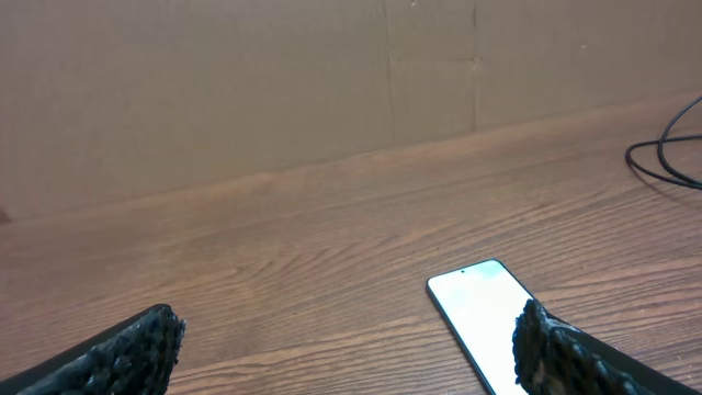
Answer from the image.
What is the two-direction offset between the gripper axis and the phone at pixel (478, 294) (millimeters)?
109 to the right and 136 down
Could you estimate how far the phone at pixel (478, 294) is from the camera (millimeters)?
305
